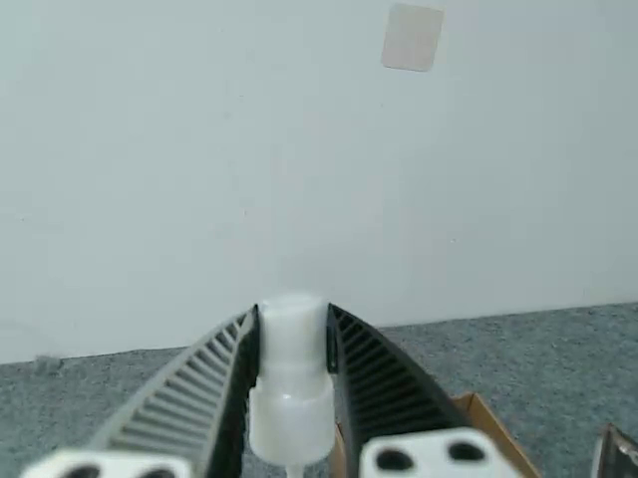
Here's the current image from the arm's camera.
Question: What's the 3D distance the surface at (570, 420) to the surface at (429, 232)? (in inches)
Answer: It comes to 10 inches.

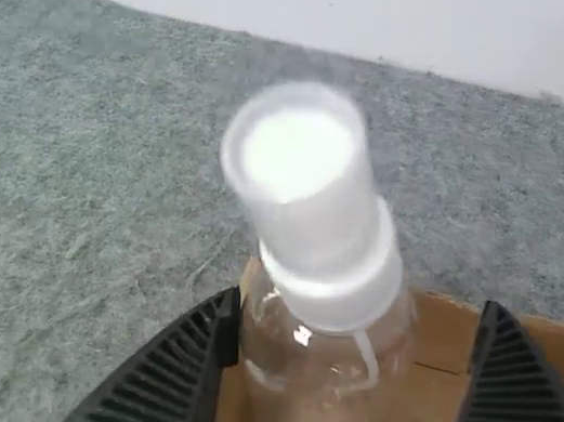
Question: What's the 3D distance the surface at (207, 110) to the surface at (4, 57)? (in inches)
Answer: It comes to 6 inches.

